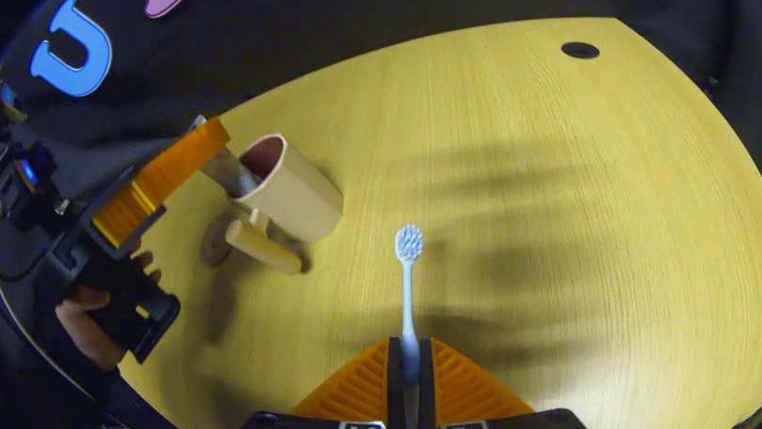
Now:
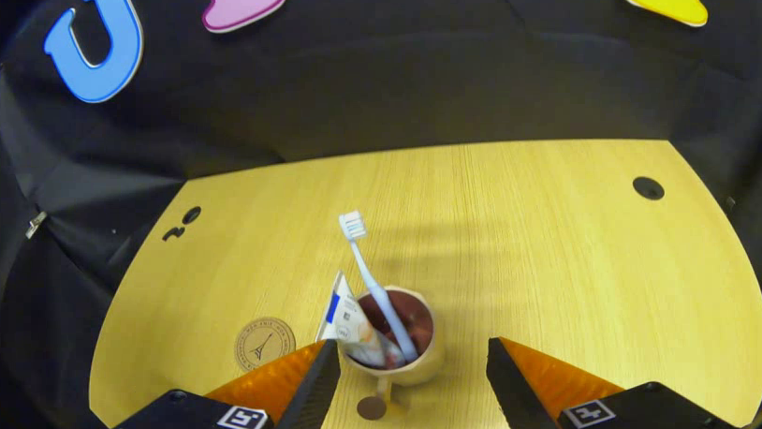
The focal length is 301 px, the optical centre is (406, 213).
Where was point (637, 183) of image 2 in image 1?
[567, 46]
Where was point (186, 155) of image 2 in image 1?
[174, 113]
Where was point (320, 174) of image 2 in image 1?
[277, 99]
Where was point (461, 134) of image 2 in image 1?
[381, 37]
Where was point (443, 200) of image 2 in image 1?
[361, 94]
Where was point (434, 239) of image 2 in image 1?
[347, 125]
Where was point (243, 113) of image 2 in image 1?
[202, 67]
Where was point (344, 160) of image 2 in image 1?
[295, 83]
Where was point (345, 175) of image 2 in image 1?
[294, 94]
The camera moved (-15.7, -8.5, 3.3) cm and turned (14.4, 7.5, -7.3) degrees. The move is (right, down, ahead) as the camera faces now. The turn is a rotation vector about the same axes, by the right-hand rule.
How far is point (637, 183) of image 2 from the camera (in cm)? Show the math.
Match in image 1: (567, 46)
Lens distortion: too large to triangulate
Depth ~ 36.0 cm
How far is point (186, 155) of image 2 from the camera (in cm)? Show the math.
Match in image 1: (174, 113)
Lens distortion: too large to triangulate
Depth ~ 49.5 cm
